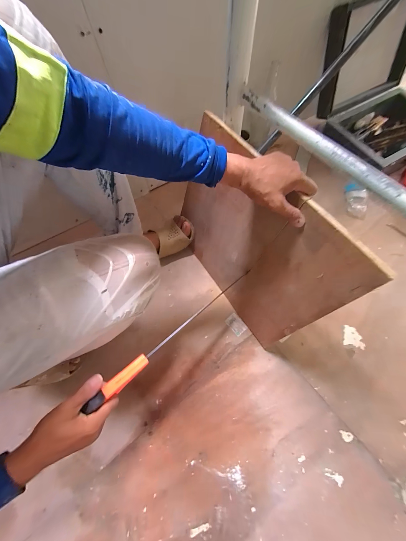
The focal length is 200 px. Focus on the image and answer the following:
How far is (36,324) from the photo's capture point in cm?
28.0

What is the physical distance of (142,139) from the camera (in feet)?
0.856

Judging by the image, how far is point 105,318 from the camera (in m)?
0.326

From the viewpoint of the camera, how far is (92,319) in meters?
0.314

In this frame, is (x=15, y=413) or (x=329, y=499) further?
(x=15, y=413)

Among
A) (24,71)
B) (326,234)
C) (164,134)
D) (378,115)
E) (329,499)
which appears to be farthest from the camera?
(378,115)

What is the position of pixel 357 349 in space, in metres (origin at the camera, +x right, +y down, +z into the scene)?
(0.441, 0.226, 0.576)

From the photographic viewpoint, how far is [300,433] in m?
0.504

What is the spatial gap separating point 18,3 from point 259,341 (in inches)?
28.50

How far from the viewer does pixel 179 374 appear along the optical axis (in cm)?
56.2

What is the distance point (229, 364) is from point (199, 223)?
425mm

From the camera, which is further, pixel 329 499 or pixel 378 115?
pixel 378 115

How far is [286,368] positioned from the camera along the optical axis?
1.833 ft

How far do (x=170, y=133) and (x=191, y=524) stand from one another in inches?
30.50

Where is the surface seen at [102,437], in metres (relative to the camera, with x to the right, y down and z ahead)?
(-0.256, 0.425, 0.511)

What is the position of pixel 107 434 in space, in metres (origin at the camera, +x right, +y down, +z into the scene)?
(-0.243, 0.417, 0.513)

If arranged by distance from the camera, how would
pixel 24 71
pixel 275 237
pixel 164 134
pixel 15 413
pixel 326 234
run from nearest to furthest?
1. pixel 24 71
2. pixel 164 134
3. pixel 326 234
4. pixel 275 237
5. pixel 15 413

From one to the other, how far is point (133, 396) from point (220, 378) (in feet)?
0.786

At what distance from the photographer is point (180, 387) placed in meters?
0.549

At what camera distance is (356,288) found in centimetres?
32.5

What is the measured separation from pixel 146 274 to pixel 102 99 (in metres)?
0.238

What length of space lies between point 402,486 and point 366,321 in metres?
0.373

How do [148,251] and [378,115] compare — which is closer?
[148,251]
